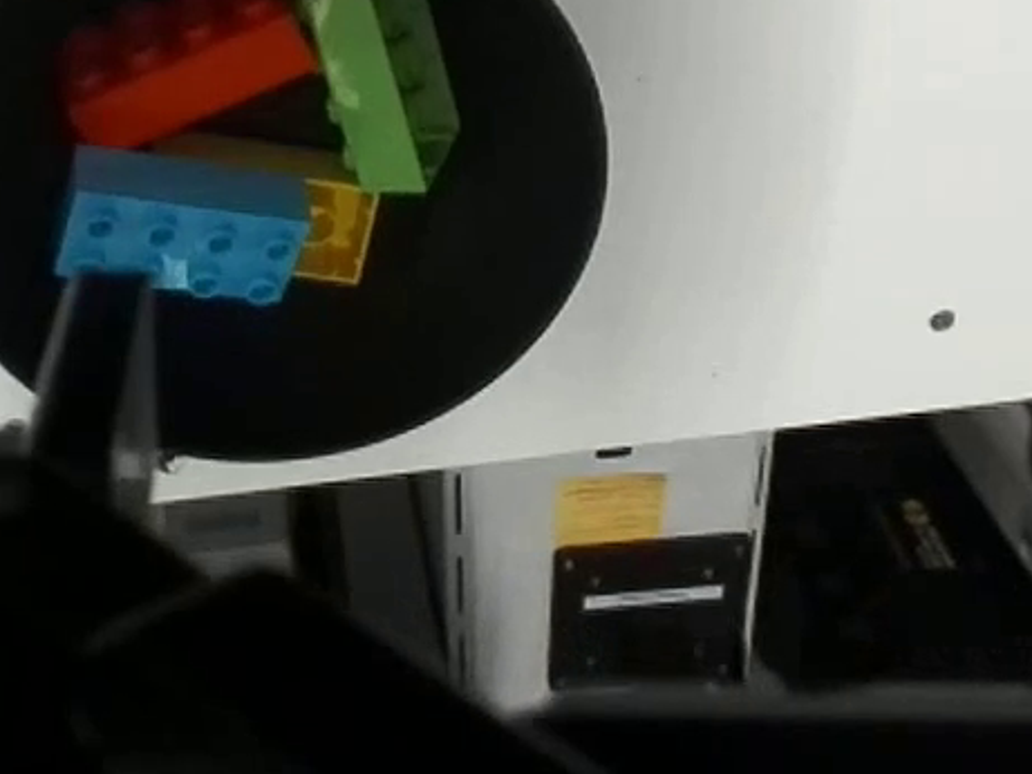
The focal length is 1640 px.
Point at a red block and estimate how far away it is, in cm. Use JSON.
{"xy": [186, 52], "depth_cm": 43.4}
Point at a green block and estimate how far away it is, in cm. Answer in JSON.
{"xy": [366, 7], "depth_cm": 42.3}
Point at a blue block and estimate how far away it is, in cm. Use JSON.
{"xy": [186, 220], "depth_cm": 43.6}
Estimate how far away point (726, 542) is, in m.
1.108
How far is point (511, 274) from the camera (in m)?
0.458
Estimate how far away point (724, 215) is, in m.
0.529
